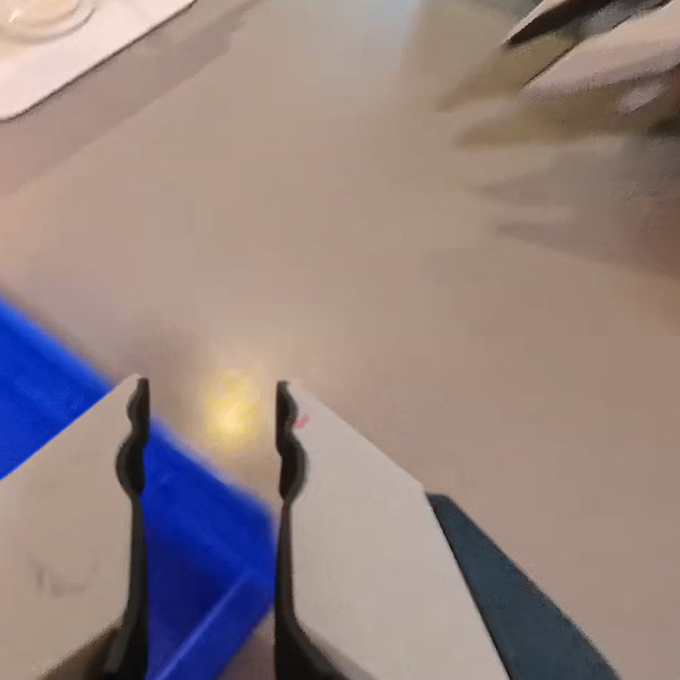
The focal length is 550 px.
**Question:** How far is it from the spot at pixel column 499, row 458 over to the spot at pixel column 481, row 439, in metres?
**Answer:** About 0.012 m, straight-line.

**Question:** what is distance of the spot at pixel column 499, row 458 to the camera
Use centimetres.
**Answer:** 29.0 cm, roughly.

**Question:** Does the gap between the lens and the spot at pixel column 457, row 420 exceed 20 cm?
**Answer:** Yes

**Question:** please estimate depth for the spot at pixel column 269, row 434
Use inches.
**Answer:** It's 10.9 in away.

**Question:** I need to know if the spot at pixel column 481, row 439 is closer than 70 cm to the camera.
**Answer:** Yes

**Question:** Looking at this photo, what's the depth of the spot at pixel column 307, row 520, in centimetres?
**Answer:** That's 8.6 cm.

